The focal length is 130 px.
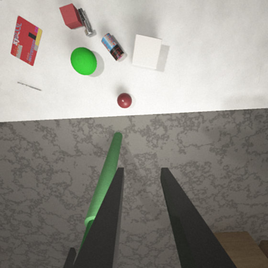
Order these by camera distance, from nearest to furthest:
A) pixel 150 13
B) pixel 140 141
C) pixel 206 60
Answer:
pixel 150 13 → pixel 206 60 → pixel 140 141

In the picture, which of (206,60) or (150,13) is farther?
(206,60)

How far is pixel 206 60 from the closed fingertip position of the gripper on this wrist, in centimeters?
33.8

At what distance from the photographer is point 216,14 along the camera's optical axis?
0.292 metres

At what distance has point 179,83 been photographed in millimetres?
348

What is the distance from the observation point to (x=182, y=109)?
374mm

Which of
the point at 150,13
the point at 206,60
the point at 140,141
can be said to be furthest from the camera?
the point at 140,141

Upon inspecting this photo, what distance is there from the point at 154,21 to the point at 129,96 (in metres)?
0.171

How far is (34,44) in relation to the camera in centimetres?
31.2

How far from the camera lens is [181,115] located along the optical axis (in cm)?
126.9

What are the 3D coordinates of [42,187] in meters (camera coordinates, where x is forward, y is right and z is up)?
(1.615, -1.117, -0.651)

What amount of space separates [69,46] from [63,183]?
1669 millimetres

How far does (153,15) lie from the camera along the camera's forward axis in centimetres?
29.3

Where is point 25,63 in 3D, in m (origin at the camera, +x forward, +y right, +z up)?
(0.329, -0.269, 0.174)

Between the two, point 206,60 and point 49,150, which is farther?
point 49,150

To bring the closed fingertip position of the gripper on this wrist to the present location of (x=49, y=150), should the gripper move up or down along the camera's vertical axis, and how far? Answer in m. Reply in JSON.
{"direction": "down", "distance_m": 0.131}

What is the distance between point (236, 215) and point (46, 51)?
2.585m

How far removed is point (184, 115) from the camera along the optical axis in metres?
1.271

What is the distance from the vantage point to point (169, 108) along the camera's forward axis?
373mm

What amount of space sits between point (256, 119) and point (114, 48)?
5.202ft

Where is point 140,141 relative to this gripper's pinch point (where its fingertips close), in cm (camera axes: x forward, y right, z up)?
(124.1, 5.8, -4.2)

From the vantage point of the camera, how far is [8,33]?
11.98 inches

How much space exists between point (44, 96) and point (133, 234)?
2.290m

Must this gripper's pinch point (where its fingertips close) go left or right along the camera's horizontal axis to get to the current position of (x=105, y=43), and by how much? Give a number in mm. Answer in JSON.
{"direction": "left", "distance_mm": 72}

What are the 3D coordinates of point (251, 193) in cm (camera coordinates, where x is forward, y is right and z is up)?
(166.8, 148.0, -75.1)

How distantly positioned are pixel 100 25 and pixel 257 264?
9.062 ft
